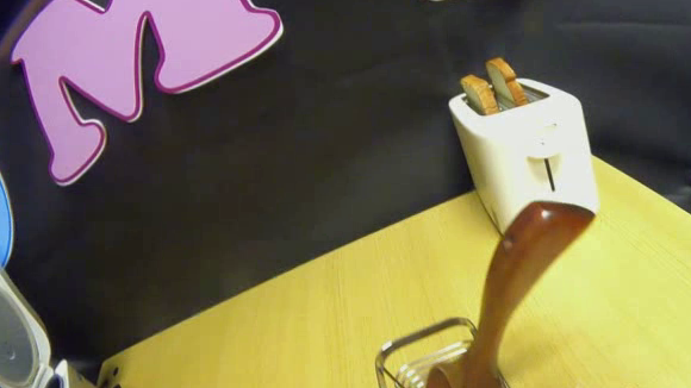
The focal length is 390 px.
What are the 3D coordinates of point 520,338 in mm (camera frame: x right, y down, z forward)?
(146, 145, 289)

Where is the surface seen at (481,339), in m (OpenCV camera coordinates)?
(0.062, 0.080, 0.164)

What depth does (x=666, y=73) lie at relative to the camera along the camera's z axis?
0.42 metres

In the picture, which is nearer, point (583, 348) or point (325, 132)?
point (583, 348)

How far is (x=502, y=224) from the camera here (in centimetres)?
41.2

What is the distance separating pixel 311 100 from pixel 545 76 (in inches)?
13.08

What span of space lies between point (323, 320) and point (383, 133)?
0.921 ft

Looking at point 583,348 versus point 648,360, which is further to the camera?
point 583,348

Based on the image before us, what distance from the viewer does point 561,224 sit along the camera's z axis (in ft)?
0.41

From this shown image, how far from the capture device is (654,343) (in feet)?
0.68

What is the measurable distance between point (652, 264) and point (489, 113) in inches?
10.16

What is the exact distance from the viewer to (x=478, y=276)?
0.40 metres

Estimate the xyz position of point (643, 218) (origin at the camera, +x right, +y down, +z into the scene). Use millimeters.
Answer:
(329, 24, 335)

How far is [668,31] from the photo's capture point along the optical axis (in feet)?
1.26

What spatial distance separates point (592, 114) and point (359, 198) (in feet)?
1.27

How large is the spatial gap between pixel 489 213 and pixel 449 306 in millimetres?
166

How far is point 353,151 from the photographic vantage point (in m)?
0.52

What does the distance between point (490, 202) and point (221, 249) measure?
39.2 cm

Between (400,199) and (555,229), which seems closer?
(555,229)

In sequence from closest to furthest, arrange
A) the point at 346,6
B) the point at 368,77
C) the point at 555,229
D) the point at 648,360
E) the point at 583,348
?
the point at 555,229 → the point at 648,360 → the point at 583,348 → the point at 346,6 → the point at 368,77

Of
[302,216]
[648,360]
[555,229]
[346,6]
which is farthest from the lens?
[302,216]

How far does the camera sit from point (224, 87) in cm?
42.3

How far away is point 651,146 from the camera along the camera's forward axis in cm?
48.6
